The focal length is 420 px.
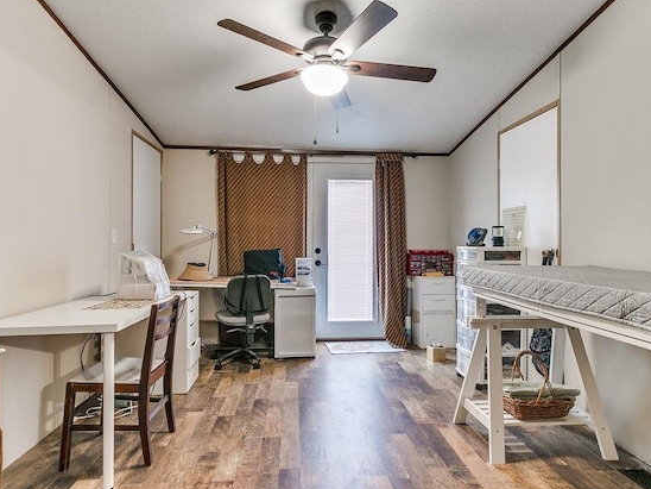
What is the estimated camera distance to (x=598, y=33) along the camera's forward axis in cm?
248

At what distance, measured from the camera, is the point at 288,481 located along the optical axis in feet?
6.59

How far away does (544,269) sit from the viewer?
228 cm

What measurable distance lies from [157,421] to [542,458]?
2237 mm

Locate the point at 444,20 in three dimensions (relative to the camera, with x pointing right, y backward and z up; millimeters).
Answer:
(743, -2591, 1388)

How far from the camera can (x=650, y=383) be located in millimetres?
2164

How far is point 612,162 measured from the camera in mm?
2400

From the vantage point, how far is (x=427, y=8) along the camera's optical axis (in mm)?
2473

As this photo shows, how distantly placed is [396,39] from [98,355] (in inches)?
119

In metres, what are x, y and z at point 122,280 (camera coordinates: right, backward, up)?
(-1.29, -2.74, -0.23)

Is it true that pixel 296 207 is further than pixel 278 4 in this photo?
Yes

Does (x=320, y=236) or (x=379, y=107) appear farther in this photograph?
(x=320, y=236)

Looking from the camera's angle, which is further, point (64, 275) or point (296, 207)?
point (296, 207)

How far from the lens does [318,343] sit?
480cm

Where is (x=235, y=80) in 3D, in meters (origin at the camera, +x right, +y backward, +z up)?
(-0.71, -3.34, 1.30)

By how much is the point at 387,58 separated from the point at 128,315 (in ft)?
7.77

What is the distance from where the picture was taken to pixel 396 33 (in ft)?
8.92

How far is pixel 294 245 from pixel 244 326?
1.12 meters

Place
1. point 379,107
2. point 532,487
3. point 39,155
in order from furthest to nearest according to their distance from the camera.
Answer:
point 379,107 > point 39,155 > point 532,487

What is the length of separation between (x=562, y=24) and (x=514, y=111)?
3.04 feet

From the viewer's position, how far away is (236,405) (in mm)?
2974

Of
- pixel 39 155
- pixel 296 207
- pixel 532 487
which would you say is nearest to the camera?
pixel 532 487

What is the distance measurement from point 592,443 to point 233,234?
12.1 ft
